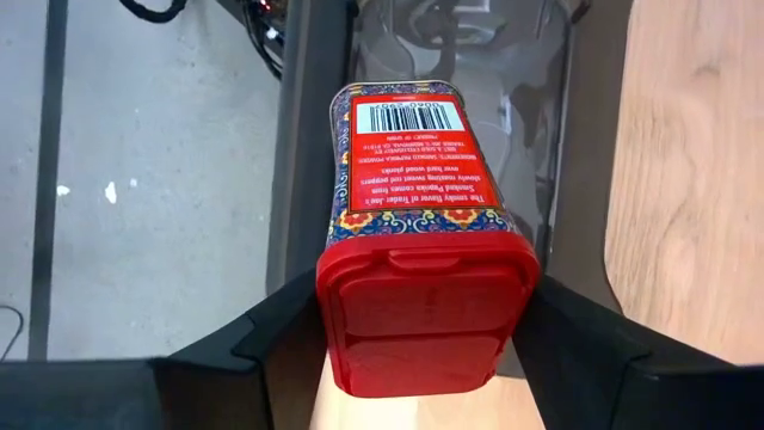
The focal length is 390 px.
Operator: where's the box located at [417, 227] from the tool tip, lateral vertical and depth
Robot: Left 0.3 cm, up 2.6 cm and back 2.2 cm.
